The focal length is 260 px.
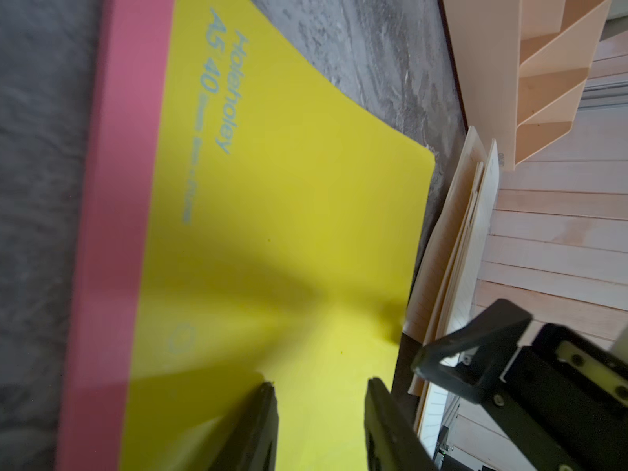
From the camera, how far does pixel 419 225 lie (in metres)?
0.182

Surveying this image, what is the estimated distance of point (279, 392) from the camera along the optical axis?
0.102 meters

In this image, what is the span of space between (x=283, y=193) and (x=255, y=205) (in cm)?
1.2

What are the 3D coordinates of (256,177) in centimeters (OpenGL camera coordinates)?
(-1.8, 1.7, -8.4)

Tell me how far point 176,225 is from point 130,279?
1.5 cm

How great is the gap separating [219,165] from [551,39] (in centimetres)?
26.4

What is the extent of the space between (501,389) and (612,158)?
2.470 feet

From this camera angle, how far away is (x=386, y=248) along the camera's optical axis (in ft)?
0.504

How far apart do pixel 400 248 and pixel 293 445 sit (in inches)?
4.47

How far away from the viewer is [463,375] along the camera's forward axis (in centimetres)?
15.3

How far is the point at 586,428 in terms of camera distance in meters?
0.127

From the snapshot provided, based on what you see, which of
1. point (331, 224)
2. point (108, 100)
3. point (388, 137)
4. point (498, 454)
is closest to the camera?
point (108, 100)

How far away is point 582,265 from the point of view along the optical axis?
590 millimetres

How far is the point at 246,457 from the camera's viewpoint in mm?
62

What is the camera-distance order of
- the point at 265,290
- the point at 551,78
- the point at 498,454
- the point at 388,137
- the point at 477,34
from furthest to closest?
the point at 498,454 → the point at 551,78 → the point at 477,34 → the point at 388,137 → the point at 265,290

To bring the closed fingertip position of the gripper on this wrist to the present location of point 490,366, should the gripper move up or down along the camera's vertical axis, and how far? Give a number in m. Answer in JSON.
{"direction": "down", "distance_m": 0.020}

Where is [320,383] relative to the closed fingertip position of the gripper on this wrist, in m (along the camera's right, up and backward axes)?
(0.000, -0.013, -0.029)

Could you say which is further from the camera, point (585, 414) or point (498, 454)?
point (498, 454)

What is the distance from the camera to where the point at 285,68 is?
88 mm

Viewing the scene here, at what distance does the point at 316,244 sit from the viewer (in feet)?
0.362

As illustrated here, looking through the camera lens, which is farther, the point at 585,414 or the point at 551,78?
the point at 551,78

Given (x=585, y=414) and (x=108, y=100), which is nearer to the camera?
(x=108, y=100)

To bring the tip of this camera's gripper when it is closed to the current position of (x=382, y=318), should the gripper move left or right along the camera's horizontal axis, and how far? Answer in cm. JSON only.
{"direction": "right", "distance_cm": 3.9}

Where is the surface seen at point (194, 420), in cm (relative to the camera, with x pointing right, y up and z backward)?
(-3.5, -5.1, -7.8)

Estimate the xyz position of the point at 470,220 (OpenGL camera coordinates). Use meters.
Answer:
(0.149, 0.013, -0.247)

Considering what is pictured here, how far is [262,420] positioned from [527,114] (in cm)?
33.8

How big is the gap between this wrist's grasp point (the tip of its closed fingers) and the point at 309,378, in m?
0.024
